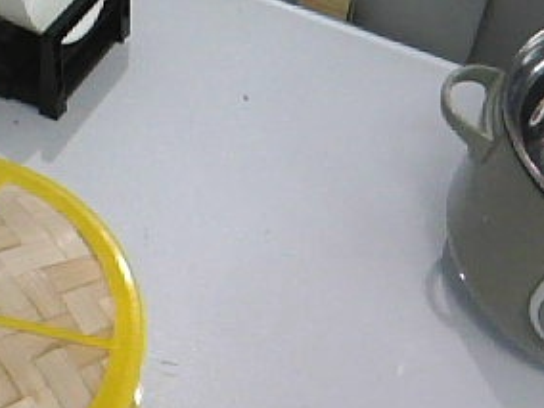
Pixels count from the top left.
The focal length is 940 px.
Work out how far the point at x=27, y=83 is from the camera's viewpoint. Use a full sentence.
The z-distance from the camera to the point at x=27, y=83 is 28.3 inches.
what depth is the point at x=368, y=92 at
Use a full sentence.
The camera sees the point at x=368, y=92 at a depth of 31.6 inches.
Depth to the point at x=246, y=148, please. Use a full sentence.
Looking through the camera, the point at x=246, y=148 is about 29.1 inches away.
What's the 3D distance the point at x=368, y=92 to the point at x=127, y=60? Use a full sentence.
The distance from the point at x=368, y=92 to the point at x=127, y=60 is 7.9 inches.
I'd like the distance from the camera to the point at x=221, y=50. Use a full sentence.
In camera coordinates, the point at x=221, y=50 has a depth of 31.8 inches.
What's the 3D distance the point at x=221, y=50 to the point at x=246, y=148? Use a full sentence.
The distance separating the point at x=221, y=50 and the point at x=246, y=148 is roughly 4.4 inches.
